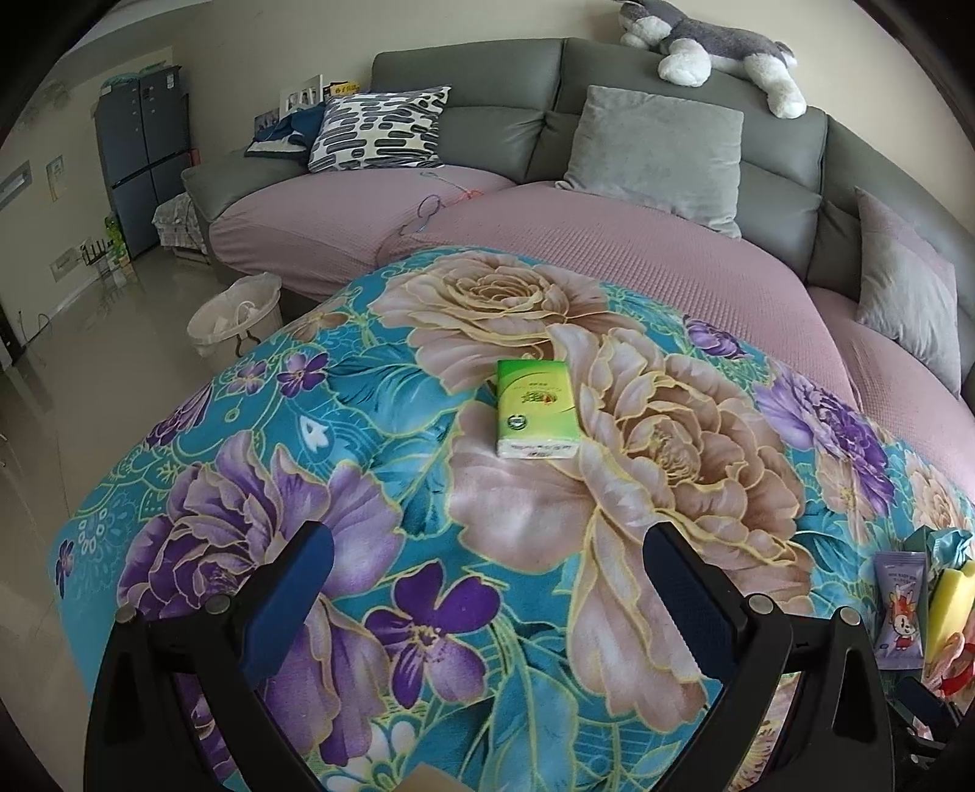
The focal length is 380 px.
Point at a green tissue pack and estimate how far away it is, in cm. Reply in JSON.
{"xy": [532, 407], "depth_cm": 22.0}
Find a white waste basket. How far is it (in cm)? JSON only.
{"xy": [233, 314], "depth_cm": 70.9}
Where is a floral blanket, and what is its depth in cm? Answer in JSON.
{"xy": [365, 488], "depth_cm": 20.8}
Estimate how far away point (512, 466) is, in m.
0.219
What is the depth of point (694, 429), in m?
0.243
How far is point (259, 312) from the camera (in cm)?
65.7
